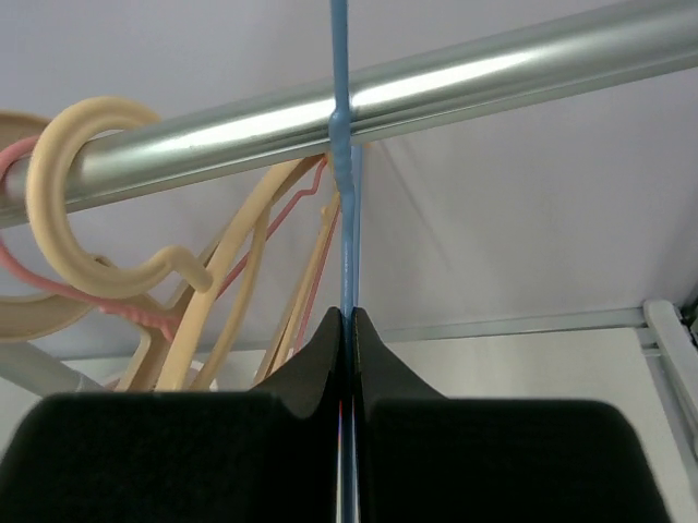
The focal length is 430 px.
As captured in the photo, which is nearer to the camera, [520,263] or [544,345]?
[520,263]

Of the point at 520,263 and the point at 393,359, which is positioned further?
the point at 520,263

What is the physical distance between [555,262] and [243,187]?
36.6cm

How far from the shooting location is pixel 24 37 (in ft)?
1.051

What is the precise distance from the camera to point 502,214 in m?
0.445

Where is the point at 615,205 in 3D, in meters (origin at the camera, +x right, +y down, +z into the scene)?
(0.266, -0.056, 0.429)

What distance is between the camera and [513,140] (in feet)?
1.223

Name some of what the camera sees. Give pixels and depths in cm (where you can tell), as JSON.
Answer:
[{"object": "blue hanger", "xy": [343, 165]}, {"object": "rail", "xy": [436, 94], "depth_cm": 10.9}]

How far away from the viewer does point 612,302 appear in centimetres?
55.9

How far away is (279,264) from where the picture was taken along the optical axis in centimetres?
53.2

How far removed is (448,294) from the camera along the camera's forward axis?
0.564 metres

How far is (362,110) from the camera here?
0.369ft

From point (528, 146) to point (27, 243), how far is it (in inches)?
23.11

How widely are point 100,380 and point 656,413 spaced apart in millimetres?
821

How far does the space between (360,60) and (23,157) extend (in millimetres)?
250

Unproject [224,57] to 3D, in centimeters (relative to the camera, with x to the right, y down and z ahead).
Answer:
(-9.9, -15.5, 32.3)

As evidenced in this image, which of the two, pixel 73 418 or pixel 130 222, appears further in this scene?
pixel 130 222

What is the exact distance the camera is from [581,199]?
0.426 m
